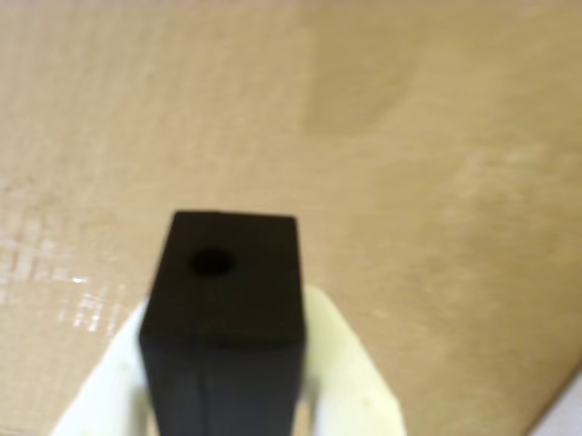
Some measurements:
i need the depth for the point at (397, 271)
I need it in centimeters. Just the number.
18
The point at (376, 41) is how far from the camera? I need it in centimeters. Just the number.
15
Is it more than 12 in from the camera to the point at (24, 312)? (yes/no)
no
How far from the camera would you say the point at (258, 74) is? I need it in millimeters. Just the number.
152
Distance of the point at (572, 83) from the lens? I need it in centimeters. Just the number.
16
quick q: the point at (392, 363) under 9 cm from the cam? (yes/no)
no
